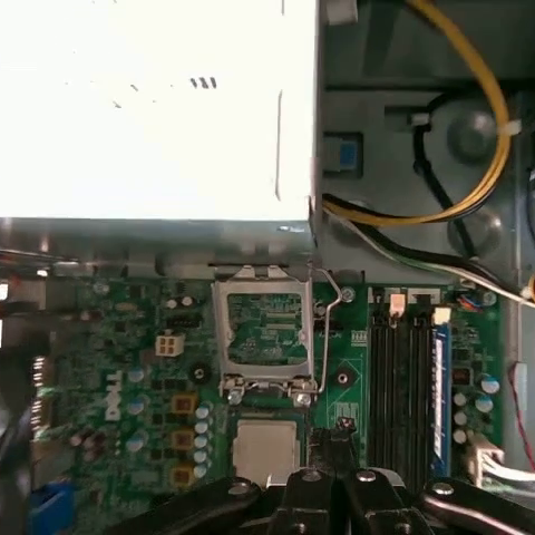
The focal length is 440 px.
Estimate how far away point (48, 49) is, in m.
0.096
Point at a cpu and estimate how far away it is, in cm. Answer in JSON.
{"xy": [262, 449], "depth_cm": 22.3}
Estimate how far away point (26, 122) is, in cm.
9.6
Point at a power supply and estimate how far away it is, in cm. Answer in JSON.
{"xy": [127, 112], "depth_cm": 9.4}
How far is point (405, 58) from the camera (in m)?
0.209
